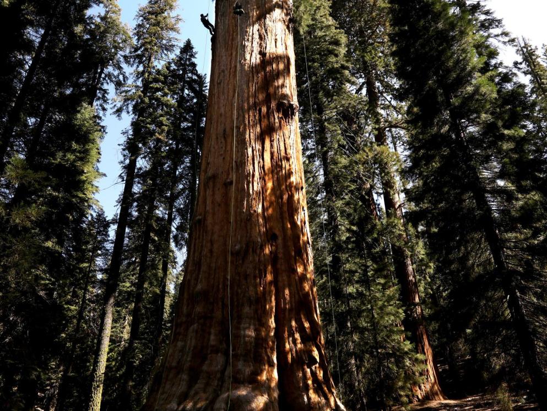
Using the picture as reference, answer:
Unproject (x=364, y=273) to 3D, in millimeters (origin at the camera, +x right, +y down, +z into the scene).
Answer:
(2339, 1761, 8135)

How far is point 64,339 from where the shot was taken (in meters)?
15.4

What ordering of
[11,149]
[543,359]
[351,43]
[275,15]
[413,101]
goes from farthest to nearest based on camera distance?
1. [351,43]
2. [11,149]
3. [413,101]
4. [543,359]
5. [275,15]

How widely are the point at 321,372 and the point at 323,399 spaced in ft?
0.61

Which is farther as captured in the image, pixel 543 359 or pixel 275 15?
pixel 543 359

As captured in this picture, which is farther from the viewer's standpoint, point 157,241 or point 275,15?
point 157,241

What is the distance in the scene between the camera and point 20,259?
5.13 meters

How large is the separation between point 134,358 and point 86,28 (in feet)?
47.3

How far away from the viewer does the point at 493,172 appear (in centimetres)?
661

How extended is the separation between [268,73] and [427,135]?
5.37m

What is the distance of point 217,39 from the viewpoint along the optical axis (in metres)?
3.51

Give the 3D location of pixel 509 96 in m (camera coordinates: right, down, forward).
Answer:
(5.74, -2.67, 7.87)

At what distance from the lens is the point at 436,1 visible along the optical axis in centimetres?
746

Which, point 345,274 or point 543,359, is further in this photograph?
point 345,274

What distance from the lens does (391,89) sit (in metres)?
11.3

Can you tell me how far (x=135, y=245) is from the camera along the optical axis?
51.1ft

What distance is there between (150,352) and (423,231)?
11.8 metres

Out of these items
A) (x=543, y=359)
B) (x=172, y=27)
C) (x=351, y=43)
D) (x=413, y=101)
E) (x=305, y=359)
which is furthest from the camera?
(x=172, y=27)

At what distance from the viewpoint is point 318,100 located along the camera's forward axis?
34.7ft

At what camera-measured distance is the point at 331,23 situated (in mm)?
10493

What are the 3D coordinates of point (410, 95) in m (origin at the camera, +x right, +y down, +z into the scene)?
(3.46, -2.80, 8.07)

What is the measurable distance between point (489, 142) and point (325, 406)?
6.64m

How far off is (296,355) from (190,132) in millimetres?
15192
